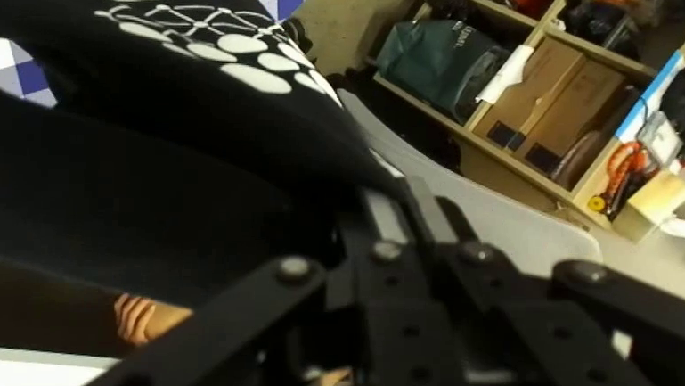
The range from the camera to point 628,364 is 0.10 metres.
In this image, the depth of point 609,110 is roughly 1.77 metres.
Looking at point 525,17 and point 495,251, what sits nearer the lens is point 495,251.
